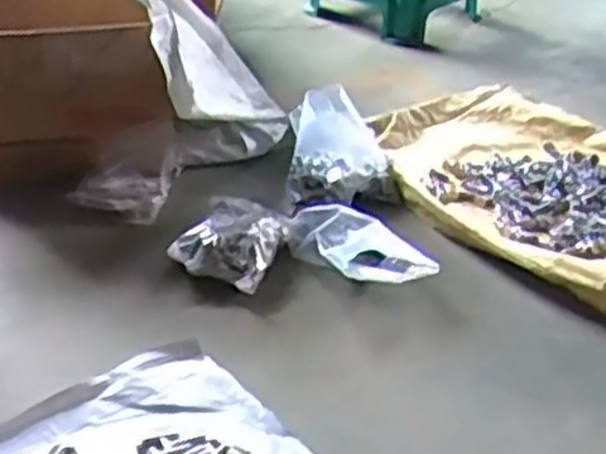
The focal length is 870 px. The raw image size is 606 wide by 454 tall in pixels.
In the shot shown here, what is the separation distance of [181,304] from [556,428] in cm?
51.8

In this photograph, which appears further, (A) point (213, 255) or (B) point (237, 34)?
(B) point (237, 34)

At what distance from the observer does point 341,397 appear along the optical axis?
1.119 metres

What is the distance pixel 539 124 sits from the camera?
164.0cm

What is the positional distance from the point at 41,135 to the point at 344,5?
39.31 inches

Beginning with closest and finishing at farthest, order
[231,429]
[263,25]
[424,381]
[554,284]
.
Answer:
[231,429], [424,381], [554,284], [263,25]

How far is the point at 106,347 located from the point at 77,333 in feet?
0.169

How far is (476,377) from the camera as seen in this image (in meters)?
1.133

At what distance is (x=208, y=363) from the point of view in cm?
108.2

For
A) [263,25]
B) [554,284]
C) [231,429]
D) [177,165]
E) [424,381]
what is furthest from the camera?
[263,25]

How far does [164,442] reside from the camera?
98.2cm

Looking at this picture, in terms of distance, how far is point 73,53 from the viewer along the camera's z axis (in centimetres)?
139.1

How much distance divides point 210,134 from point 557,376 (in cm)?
73.0

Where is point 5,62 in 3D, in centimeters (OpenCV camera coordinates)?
(-47.3, -26.3, 135.9)

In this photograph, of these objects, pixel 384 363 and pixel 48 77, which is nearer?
pixel 384 363

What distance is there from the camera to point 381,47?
2.057 m

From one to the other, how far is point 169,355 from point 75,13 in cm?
74.2

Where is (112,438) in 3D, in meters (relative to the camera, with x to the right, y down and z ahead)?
(-0.218, 0.243, 0.985)

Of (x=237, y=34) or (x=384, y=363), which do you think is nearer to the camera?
(x=384, y=363)

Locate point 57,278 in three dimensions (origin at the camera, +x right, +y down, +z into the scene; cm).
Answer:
(-36.1, 7.5, 125.8)

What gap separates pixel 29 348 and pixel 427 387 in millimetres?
517

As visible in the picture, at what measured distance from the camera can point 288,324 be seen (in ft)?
3.946

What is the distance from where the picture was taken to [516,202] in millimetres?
1468
